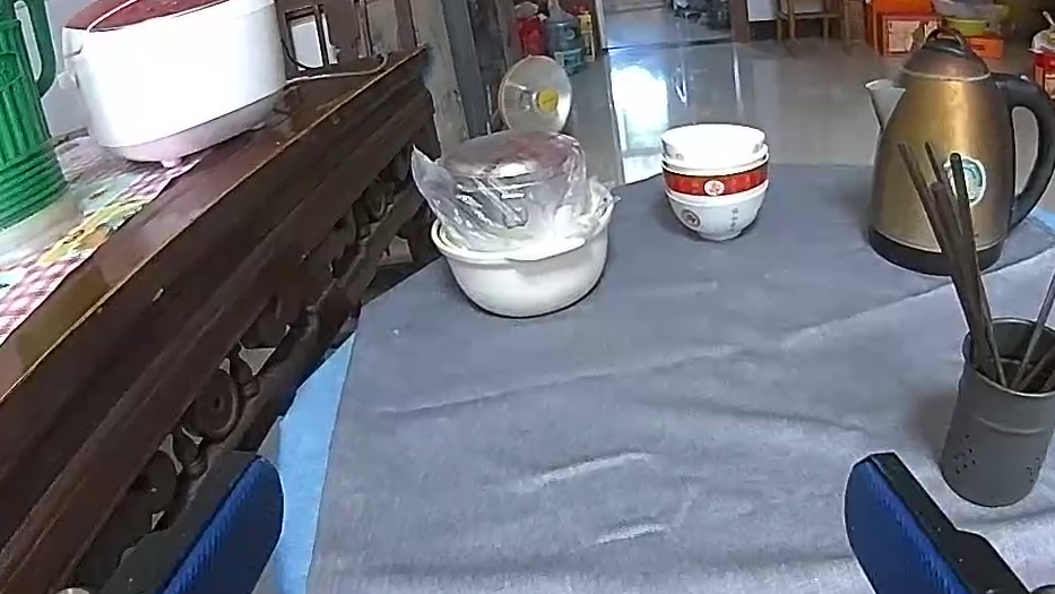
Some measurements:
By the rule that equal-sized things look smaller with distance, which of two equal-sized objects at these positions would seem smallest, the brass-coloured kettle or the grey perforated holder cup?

the brass-coloured kettle

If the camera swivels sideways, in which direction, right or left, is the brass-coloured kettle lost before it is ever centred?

left

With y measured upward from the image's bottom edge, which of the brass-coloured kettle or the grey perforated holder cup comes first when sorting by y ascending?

the grey perforated holder cup

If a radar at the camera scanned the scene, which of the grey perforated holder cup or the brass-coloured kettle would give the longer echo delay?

the brass-coloured kettle

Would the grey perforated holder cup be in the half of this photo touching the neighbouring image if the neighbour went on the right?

yes

